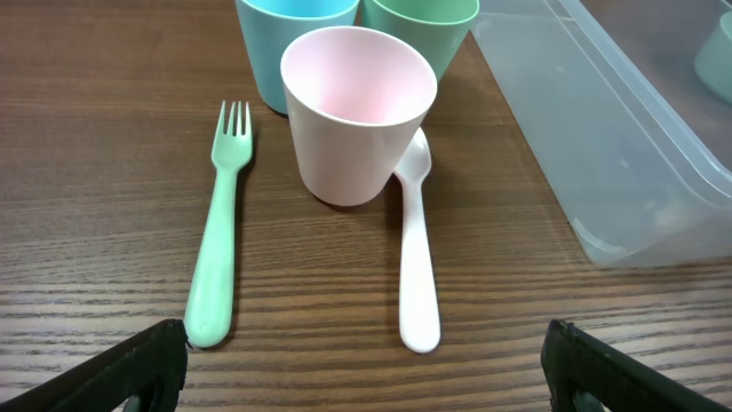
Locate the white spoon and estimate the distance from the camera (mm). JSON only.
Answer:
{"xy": [418, 246], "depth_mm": 221}

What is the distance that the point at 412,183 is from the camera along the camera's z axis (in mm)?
244

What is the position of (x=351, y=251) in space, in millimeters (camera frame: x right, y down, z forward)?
(-9, 26, 219)

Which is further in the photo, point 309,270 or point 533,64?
point 533,64

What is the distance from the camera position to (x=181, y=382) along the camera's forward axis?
9.3 cm

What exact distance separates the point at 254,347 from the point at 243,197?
9.0 centimetres

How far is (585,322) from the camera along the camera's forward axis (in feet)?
0.71

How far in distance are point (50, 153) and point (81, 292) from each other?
99 mm

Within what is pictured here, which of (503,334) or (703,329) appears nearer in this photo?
(503,334)

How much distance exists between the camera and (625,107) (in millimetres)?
202

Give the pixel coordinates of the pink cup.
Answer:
(357,115)

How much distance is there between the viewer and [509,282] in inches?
8.82

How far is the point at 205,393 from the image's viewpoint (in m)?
0.17

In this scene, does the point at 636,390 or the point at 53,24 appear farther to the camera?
the point at 53,24

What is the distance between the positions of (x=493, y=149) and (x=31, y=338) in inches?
11.66

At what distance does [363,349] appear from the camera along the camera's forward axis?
189 millimetres

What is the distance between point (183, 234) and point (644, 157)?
9.95 inches

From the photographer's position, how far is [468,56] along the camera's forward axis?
349 mm

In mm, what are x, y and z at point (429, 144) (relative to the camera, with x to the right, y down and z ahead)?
(46, -46, 277)
